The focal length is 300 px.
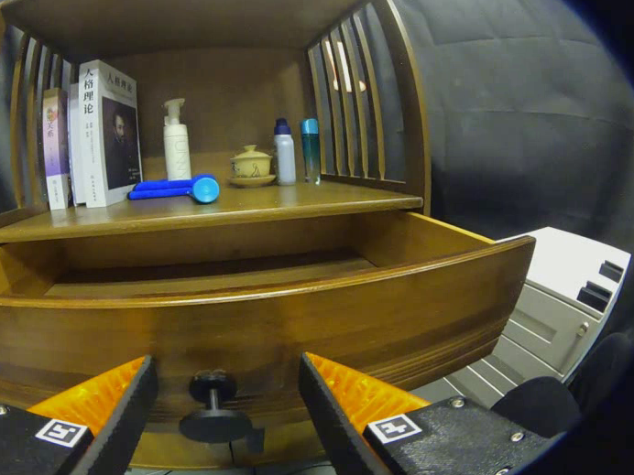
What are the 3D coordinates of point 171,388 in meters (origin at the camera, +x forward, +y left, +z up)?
(0.136, 0.075, -0.101)

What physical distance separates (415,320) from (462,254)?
0.06 metres

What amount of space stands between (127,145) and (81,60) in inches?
11.88

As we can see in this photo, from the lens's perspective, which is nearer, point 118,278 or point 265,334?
point 265,334

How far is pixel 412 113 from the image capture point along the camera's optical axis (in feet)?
1.10

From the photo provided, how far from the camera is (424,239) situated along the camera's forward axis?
13.45 inches

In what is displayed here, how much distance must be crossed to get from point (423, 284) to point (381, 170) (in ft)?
1.01

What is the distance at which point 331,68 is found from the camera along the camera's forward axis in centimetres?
51.1

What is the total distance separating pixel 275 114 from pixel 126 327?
605 mm

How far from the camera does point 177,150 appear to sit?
0.45 metres

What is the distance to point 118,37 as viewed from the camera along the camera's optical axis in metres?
0.34

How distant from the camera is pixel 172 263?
417 millimetres

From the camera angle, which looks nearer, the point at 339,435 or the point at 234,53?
the point at 339,435

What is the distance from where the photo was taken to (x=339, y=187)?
49.6cm

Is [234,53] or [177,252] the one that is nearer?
[177,252]

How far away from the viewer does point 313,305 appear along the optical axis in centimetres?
15.1

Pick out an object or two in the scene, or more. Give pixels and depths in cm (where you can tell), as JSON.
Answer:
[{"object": "saucer", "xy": [252, 182], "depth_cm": 50.0}, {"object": "countertop stand books", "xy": [96, 134], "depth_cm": 31.4}, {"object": "wooden drawer", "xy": [215, 323], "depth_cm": 13.5}, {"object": "white cabinet", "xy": [554, 305]}, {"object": "white pump bottle", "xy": [176, 140], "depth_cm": 44.5}]

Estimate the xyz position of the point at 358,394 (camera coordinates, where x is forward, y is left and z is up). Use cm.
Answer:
(10.7, -2.2, -7.2)
